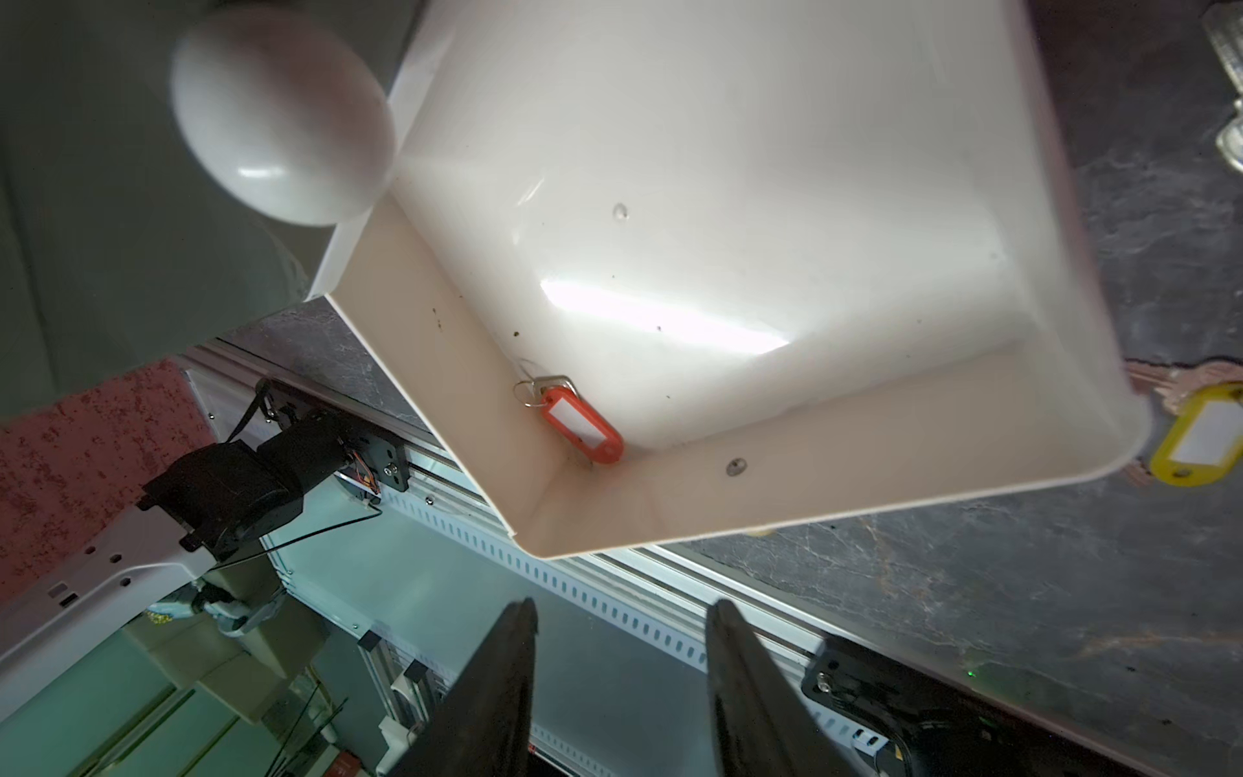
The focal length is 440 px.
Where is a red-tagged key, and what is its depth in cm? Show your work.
Location: (589, 432)
Edges: (544, 390), (619, 460)
Apparent size = √((619 − 544)² + (460 − 390)²) = 103 px
True size ≈ 5.0 cm
Distance = focal length × true size / apparent size = 440 × 5.0 / 103 = 21.4 cm
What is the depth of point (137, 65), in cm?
6.6
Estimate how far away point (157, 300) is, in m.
0.097
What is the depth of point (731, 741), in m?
0.079
